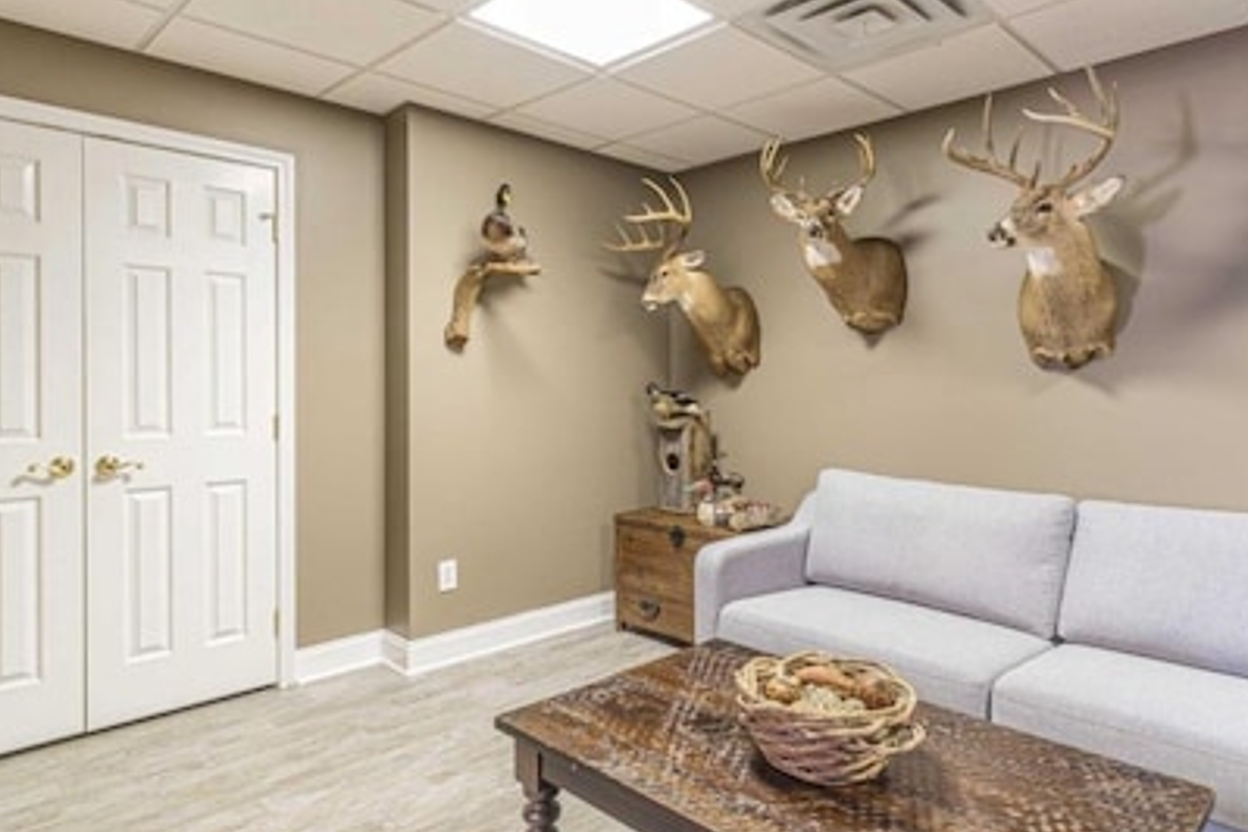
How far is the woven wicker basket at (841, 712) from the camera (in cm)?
150.6
